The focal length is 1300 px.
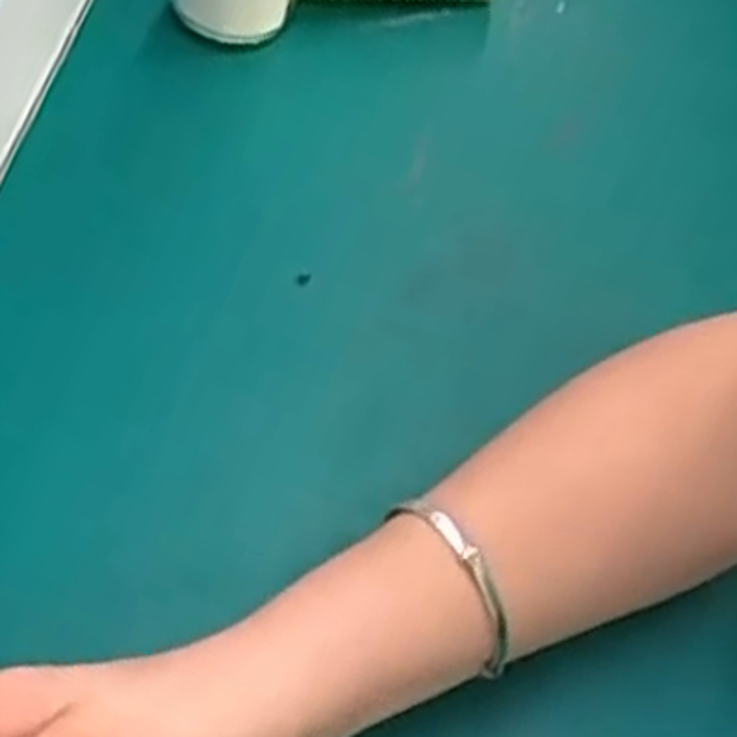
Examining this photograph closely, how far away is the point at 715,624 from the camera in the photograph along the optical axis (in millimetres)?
444

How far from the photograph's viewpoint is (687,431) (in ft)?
1.34

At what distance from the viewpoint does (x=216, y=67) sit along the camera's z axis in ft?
1.95

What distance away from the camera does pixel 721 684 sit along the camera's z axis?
43.0 centimetres

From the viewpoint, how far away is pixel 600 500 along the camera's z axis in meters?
0.41

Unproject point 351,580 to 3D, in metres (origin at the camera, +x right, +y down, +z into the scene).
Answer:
(-0.005, 0.063, 0.382)

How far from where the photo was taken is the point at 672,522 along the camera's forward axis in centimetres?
42.0

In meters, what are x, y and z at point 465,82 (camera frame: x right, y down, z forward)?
(0.045, -0.133, 0.627)

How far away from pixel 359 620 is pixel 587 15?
37.2 centimetres

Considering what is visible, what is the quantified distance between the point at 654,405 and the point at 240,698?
162 mm

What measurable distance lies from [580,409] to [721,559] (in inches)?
2.96

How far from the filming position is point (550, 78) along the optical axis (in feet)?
2.07

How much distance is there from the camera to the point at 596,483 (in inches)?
16.15

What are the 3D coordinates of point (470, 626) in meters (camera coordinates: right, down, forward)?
(0.031, 0.078, 0.387)

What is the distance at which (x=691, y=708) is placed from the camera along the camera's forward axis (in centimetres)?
42.3
